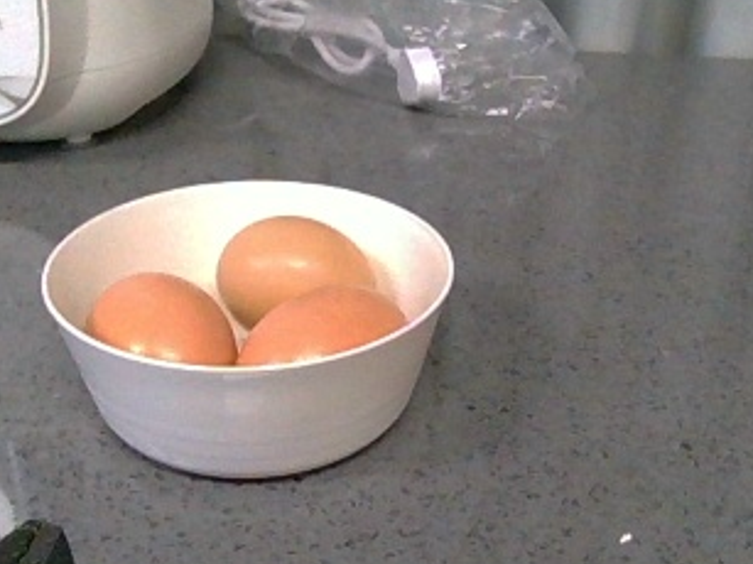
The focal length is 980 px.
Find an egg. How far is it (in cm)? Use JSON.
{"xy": [155, 315], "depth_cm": 26.8}
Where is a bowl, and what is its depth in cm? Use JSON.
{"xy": [209, 420], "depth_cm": 25.0}
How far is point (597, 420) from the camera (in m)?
0.30
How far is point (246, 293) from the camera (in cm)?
30.5
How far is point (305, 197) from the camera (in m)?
0.33
